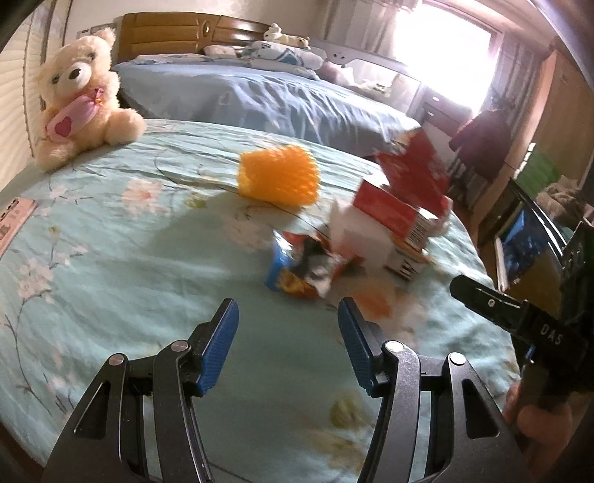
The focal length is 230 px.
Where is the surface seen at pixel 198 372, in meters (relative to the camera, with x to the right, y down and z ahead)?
(-0.030, 0.045, 0.067)

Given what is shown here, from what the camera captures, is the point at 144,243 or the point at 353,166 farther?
the point at 353,166

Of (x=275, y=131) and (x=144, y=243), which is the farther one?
(x=275, y=131)

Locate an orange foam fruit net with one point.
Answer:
(278, 177)

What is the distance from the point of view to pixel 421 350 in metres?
0.156

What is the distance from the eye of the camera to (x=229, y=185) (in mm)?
245

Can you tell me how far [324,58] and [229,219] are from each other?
96.79 inches

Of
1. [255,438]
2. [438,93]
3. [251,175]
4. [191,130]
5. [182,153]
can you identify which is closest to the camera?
[255,438]

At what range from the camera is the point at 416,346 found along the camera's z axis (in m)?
0.157

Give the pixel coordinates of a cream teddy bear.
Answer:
[80, 97]

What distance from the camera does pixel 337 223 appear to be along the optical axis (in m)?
0.195

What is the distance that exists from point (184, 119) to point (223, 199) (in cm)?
38.4

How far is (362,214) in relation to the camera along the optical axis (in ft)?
0.688

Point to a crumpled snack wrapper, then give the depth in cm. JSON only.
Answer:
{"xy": [308, 264], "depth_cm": 16.5}

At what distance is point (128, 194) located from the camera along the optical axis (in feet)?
0.654

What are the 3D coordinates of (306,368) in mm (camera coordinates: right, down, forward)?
(13, 80, 131)

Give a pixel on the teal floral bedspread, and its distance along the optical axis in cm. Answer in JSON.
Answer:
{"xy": [111, 238], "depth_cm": 15.9}

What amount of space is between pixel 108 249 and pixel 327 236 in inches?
8.07

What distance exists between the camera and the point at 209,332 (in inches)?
3.38

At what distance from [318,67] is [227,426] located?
208.7 centimetres

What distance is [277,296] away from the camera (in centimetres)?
16.5
